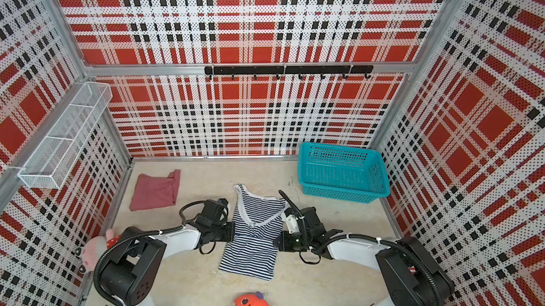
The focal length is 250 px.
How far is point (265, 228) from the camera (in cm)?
98.6
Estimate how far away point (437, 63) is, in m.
0.845
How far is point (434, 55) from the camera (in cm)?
85.8
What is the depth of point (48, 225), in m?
0.756
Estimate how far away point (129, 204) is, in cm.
104.7
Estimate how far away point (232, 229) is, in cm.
84.4
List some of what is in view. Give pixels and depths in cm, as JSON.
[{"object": "maroon tank top", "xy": [149, 191], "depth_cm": 109.0}, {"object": "white wire mesh shelf", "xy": [46, 168], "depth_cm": 69.3}]
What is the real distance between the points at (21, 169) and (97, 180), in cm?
40.7
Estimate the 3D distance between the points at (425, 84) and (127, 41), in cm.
104.5
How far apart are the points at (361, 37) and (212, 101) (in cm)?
57.5
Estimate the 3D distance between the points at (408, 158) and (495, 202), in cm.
35.9
